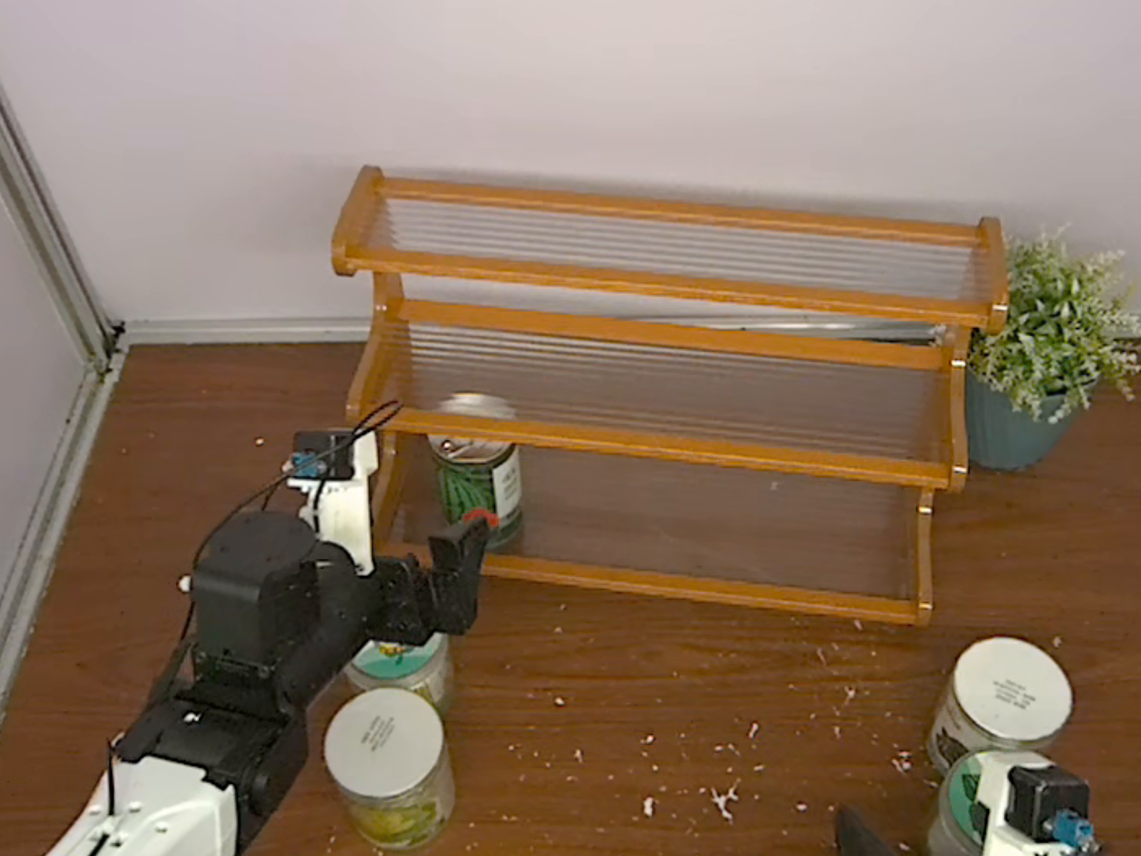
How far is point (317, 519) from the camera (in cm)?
72.0
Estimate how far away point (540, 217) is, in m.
0.926
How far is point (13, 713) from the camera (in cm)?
97.9
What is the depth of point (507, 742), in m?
0.949
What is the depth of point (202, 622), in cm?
62.6
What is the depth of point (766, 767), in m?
0.932
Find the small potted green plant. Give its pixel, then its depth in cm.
(1071, 339), 98.1 cm
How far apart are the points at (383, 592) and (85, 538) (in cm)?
48.9
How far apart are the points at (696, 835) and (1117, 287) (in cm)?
57.1
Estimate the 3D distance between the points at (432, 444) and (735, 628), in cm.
30.2
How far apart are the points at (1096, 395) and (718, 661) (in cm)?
40.1
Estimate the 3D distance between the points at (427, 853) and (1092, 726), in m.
0.537
